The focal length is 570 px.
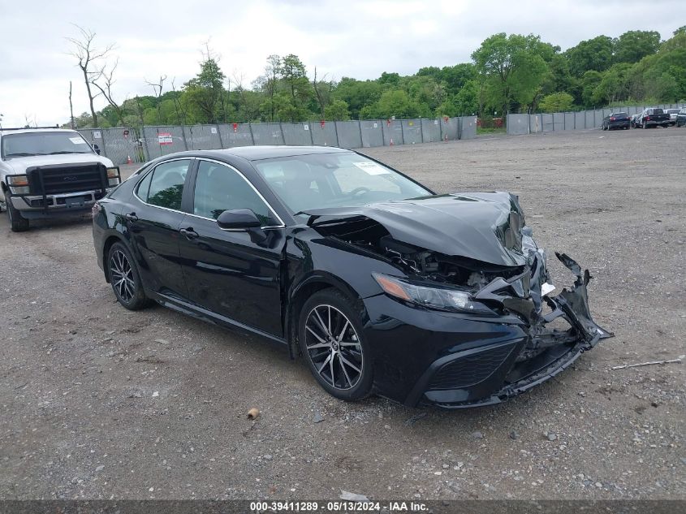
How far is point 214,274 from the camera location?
4484mm

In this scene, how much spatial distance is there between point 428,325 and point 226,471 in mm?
1368

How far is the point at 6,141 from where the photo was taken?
11.9 metres

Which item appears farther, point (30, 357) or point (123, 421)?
point (30, 357)

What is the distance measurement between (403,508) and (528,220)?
730cm

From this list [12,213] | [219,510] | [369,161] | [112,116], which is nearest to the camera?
[219,510]

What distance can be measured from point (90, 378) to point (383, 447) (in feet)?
8.05

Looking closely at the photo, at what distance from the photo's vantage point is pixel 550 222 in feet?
29.4

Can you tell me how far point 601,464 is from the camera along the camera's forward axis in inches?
117

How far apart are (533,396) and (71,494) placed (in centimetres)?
277

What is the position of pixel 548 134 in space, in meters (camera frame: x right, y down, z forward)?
(19.32, -11.53, 53.53)

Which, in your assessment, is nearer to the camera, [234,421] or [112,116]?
[234,421]

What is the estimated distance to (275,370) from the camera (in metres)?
4.32

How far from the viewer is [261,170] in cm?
446

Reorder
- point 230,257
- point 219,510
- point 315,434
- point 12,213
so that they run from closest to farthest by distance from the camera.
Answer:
point 219,510 < point 315,434 < point 230,257 < point 12,213

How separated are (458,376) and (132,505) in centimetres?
183

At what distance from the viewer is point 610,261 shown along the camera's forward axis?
661 cm

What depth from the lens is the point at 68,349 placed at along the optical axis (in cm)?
498

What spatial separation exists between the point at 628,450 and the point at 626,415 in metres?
0.37

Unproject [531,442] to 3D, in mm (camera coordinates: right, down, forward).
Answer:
(1061, 1048, 3207)

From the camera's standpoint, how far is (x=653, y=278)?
591 cm

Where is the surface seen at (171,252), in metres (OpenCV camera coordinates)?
(-1.48, -0.04, 4.92)

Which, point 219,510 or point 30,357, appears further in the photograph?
point 30,357
